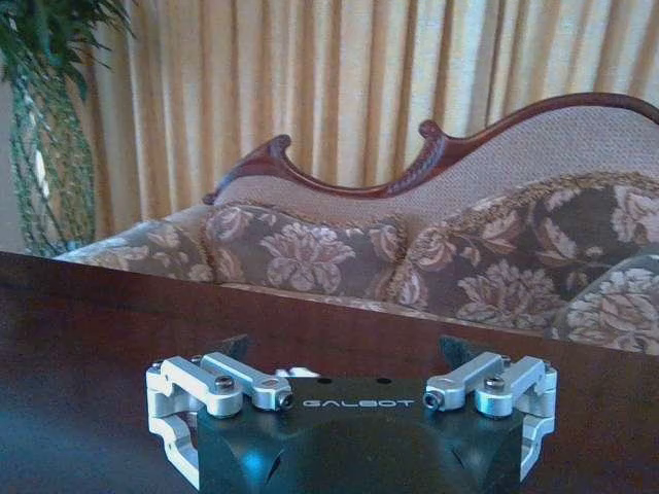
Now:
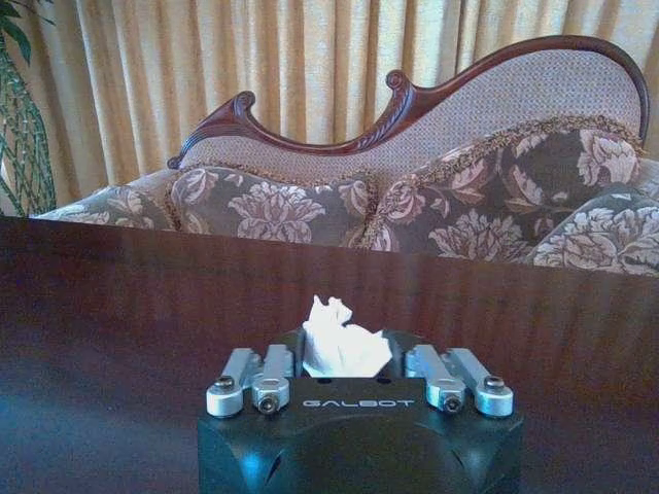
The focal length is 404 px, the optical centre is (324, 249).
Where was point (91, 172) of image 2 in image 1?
[127, 203]
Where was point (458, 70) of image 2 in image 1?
[489, 122]
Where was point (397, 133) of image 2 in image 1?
[428, 180]
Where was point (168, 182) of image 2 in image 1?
[203, 218]
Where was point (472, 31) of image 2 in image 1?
[503, 83]
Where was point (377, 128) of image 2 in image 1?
[408, 174]
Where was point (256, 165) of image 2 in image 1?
[289, 205]
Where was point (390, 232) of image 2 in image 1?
[419, 278]
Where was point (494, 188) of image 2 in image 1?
[526, 240]
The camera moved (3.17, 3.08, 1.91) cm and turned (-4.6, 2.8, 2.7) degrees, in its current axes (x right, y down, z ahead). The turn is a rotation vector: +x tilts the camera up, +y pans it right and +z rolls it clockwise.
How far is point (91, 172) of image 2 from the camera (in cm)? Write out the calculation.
Match in image 1: (127, 203)
Lens distortion: small
With the camera's turn undone = (127, 203) rotated by (4.6, -2.8, -2.7) degrees = (97, 178)
Shift in x = 97 − 91 = 6 px, too small to triangulate
Depth ≈ 230.6 cm
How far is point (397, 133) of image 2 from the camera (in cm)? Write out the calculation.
Match in image 1: (428, 180)
Lens distortion: small
With the camera's turn undone = (428, 180) rotated by (4.6, -2.8, -2.7) degrees = (405, 143)
Shift in y = 143 − 133 = 10 px
Pixels from centre = 143 − 249 = -106 px
Depth = (focal length × move down − pixels from centre × move ahead) ÷ shift = (404 × 3.08 − (-106) × 1.91) ÷ 10 = (1244.32 − (-202.46)) ÷ 10 = 1446.78 ÷ 10 = 144.7 cm
